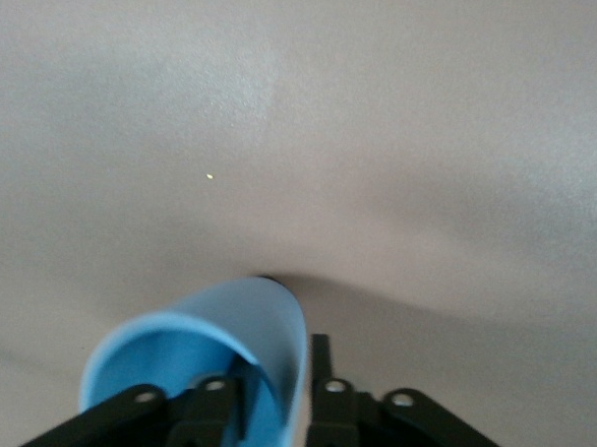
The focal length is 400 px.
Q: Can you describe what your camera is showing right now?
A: My camera shows a light-blue cup at my black gripper fingers, in front of a plain greyish-beige surface with soft shadows and a tiny pale speck.
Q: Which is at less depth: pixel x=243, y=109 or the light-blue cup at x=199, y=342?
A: the light-blue cup at x=199, y=342
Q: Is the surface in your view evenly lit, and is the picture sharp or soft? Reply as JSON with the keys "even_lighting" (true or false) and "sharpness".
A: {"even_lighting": false, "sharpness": "soft"}
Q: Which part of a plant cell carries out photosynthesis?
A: Photosynthesis takes place in the chloroplasts.
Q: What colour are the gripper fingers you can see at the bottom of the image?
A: The gripper fingers are black.
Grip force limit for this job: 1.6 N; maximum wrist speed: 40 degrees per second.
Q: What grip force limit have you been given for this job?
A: My grip force limit for this job is 1.6 N.
